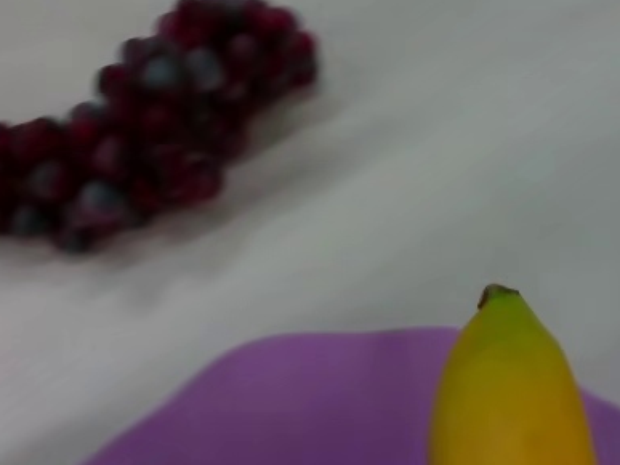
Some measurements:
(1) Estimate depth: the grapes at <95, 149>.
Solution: 38.7 cm
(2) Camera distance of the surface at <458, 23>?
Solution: 47.7 cm
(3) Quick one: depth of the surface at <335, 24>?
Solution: 48.4 cm
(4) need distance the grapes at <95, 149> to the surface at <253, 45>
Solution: 7.8 cm
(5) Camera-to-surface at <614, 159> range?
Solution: 41.2 cm
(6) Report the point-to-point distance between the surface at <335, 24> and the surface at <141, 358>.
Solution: 20.6 cm
